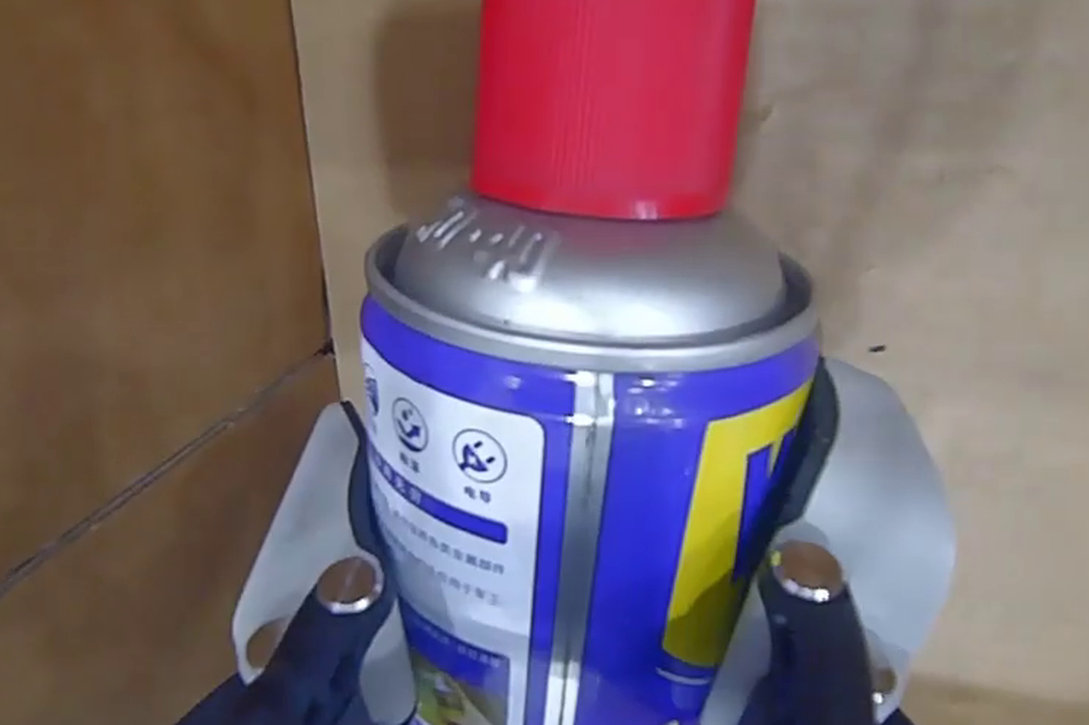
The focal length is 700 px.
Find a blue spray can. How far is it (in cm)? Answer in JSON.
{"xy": [584, 541], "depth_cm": 8.5}
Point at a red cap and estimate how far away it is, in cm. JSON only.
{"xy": [608, 86], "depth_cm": 7.8}
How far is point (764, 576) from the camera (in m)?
0.085
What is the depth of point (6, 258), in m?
0.081
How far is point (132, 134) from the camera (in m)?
0.097
